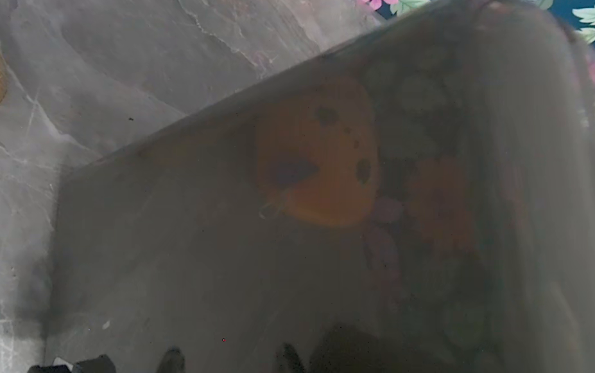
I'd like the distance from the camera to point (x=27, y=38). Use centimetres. 25.9 cm.
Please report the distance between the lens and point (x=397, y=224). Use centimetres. 8.9 cm.
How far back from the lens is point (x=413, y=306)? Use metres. 0.085 m.
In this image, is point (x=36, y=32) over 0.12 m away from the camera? Yes.
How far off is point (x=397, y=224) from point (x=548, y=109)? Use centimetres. 3.2 cm.
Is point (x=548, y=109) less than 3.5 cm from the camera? No.
